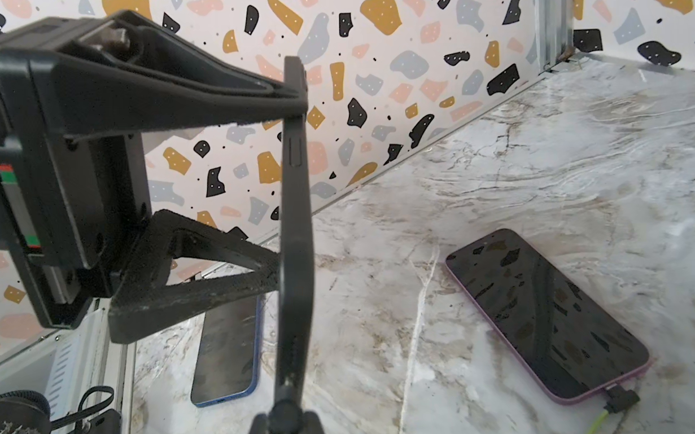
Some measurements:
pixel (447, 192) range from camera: 0.474 m
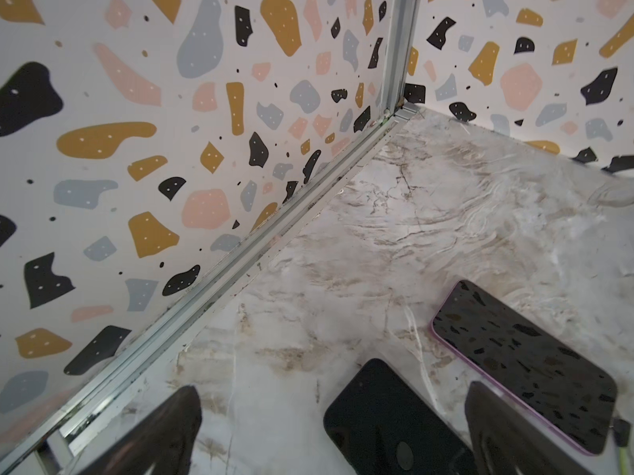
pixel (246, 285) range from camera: 0.293 m
